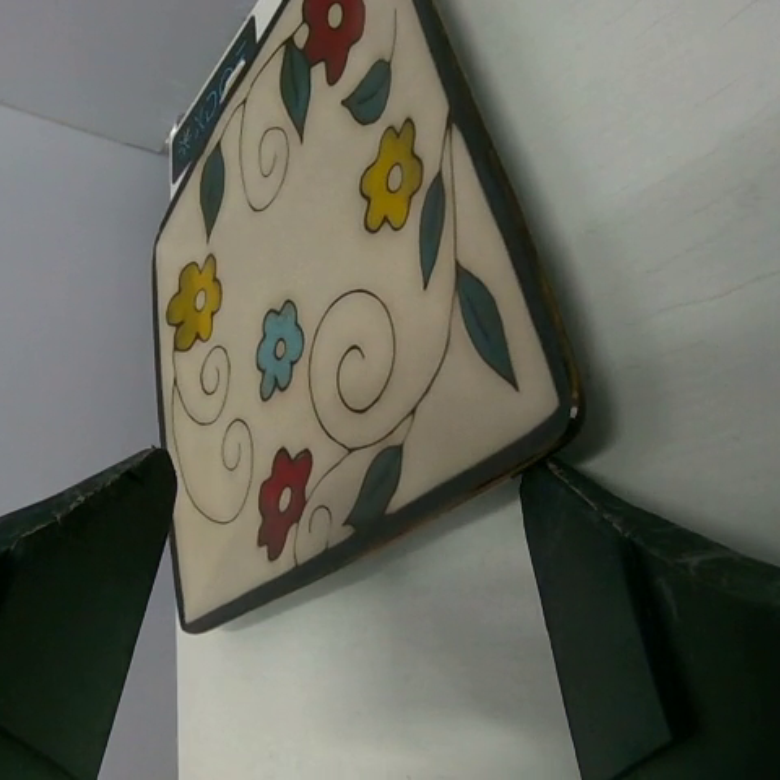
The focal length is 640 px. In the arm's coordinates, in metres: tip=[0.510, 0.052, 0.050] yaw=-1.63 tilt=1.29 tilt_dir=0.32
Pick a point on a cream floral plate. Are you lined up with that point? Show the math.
Cream floral plate: pixel (364, 348)
Where the gripper would land if lowered vertically: (419, 474)
Offset right in the picture ≈ -0.030 m
Offset up in the picture ≈ 0.041 m
Picture right, in the arm's axes = (cos(yaw), sin(yaw)) = (cos(-1.63), sin(-1.63)) = (-0.059, -0.998)
Picture up, in the arm's axes = (-sin(yaw), cos(yaw)) = (0.998, -0.059)
Move = offset right × picture right + offset up × picture up = -0.030 × (-0.059, -0.998) + 0.041 × (0.998, -0.059) = (0.043, 0.028) m
New position = tip + move = (0.510, 0.052) + (0.043, 0.028) = (0.553, 0.080) m
Distance to move = √(0.043² + 0.028²) = 0.051 m
Lined up (within 0.02 m)? 0.051 ≥ 0.02, so no
